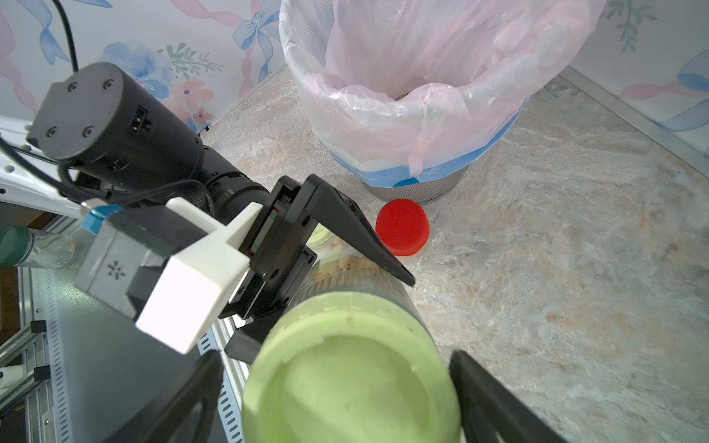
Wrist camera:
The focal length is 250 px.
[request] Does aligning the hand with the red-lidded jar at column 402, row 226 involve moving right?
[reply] yes
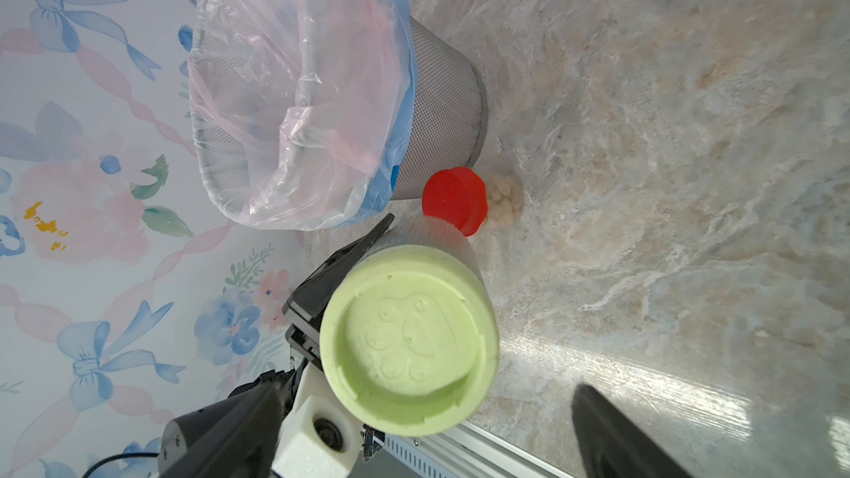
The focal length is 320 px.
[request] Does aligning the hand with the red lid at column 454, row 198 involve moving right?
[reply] yes
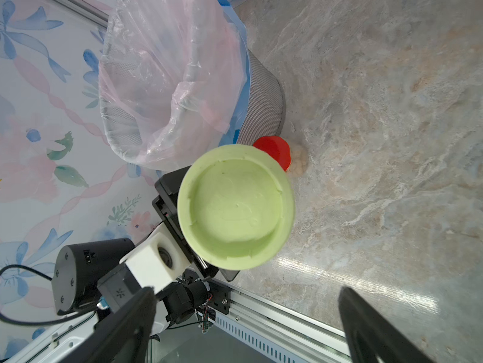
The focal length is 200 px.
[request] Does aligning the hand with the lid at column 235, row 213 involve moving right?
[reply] no
